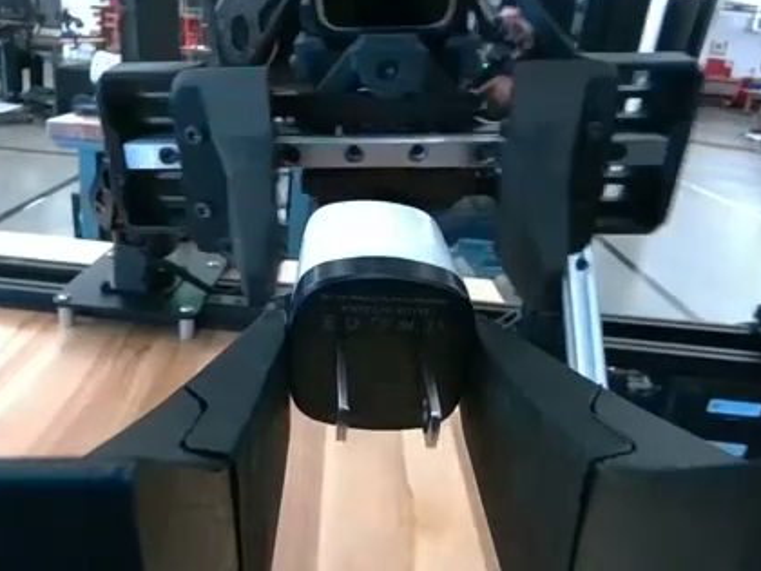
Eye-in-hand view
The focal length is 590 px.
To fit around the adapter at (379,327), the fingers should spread 3.0 cm.
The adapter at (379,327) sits 9.3 cm from the camera.
